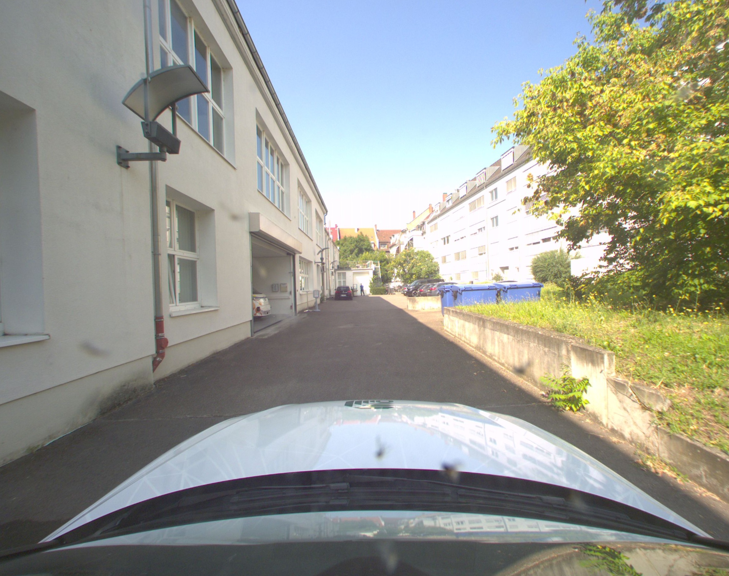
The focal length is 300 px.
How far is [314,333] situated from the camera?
10.1m

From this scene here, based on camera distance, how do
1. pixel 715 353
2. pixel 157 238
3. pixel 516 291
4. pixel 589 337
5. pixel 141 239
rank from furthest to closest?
pixel 516 291 → pixel 157 238 → pixel 141 239 → pixel 589 337 → pixel 715 353

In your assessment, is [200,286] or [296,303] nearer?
[200,286]

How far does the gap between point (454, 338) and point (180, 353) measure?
20.5ft

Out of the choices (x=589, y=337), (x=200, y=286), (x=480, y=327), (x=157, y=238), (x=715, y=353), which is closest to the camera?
(x=715, y=353)

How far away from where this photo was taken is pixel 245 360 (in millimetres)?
6605

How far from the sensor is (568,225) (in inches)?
268

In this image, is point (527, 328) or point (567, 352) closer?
point (567, 352)

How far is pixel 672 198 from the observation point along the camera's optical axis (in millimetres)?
3342

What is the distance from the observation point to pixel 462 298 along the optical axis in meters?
9.00

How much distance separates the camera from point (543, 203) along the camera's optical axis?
644 centimetres

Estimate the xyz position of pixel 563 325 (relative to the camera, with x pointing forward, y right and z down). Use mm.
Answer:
(4082, 2711, 506)

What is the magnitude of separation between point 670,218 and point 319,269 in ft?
74.2

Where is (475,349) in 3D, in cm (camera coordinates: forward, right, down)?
(653, 241, 133)

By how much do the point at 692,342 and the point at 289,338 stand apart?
8.29m

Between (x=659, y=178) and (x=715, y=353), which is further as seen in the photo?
(x=659, y=178)

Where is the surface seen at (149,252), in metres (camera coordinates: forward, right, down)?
(4.54, -3.28, -0.53)

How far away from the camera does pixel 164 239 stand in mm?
5058

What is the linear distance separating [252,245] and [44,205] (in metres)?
7.37

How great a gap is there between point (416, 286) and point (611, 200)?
26.6 metres

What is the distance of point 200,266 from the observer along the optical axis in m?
6.98

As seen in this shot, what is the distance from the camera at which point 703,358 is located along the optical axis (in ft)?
9.60

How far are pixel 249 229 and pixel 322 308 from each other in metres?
11.1
